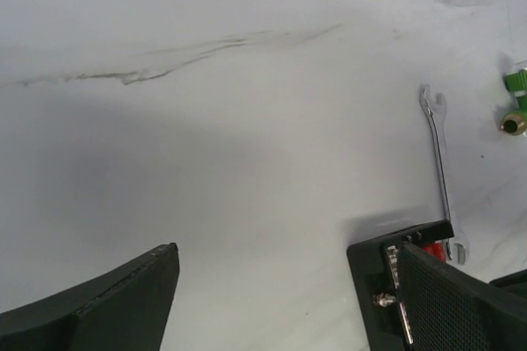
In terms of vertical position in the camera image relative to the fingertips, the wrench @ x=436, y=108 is further up.
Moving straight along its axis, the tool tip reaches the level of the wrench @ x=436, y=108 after 22.9cm.
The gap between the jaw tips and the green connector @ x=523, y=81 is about 44.2cm.
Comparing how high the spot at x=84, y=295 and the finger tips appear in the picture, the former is lower.
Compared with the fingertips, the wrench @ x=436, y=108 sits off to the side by 15.2cm to the right.
